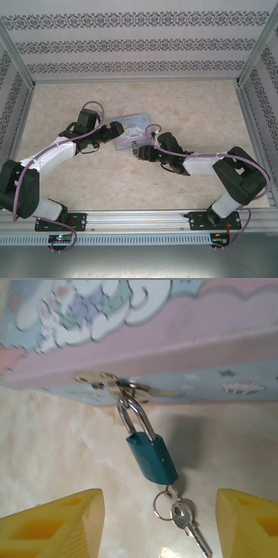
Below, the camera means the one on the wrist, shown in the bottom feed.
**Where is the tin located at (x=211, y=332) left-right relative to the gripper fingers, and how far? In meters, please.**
0.012 m to the right.

